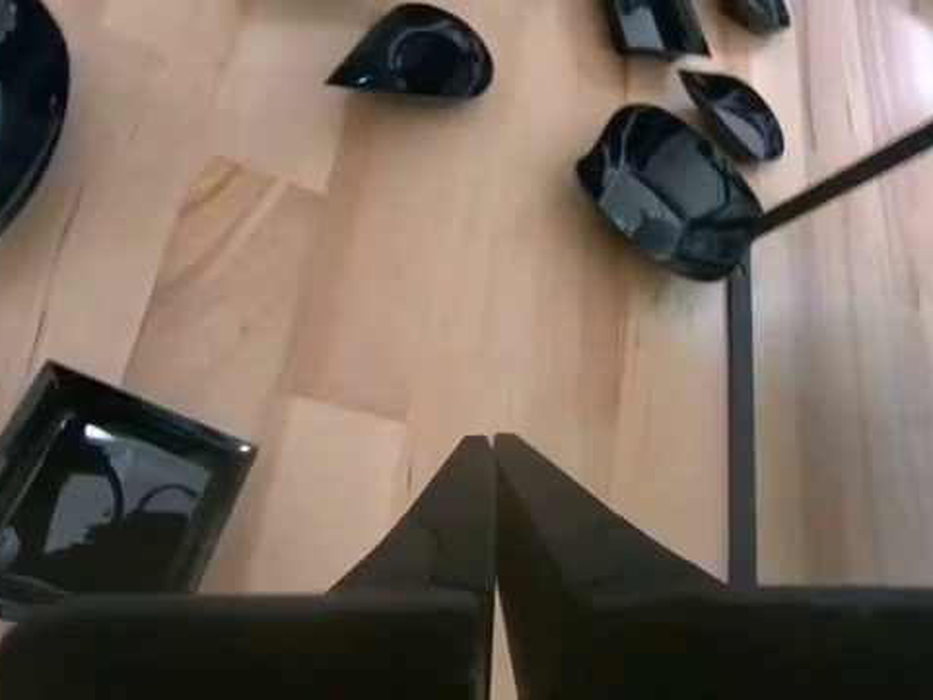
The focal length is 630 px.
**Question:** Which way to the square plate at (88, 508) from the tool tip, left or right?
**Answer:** left

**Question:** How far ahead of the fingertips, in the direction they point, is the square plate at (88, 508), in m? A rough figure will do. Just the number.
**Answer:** 0.05

